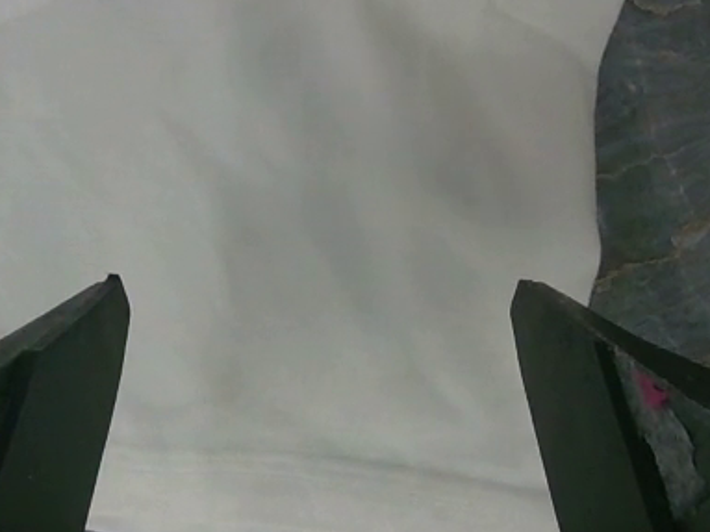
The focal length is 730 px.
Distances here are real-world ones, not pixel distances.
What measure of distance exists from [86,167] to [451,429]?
0.412ft

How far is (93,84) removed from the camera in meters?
0.19

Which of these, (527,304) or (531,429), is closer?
(527,304)

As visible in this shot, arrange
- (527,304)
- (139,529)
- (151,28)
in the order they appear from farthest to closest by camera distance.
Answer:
(139,529) > (151,28) > (527,304)

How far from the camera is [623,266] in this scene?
0.670 ft

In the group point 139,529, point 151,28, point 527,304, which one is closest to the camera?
point 527,304

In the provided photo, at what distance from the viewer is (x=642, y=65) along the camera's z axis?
19.6 cm

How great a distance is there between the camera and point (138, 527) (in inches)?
8.38

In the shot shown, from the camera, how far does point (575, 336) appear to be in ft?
0.38

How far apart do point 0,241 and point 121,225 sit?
3.4 cm

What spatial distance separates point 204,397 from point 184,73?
0.297 feet

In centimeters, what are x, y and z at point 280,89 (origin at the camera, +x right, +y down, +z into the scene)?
(-2.0, -4.8, 19.5)

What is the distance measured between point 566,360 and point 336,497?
110 millimetres

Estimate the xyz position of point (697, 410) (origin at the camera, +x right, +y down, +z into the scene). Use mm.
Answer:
(39, 16, 85)

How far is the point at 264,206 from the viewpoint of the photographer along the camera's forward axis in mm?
199

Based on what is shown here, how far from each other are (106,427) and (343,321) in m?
0.08

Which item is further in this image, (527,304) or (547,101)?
(547,101)

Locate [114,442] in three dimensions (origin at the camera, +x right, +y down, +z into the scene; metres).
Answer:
(-0.068, 0.050, 0.208)

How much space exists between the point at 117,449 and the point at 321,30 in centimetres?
13.1

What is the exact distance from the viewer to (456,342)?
20.6 cm

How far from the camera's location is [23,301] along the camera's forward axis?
0.661 feet

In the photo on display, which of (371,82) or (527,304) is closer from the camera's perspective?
(527,304)

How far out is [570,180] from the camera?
0.657 feet
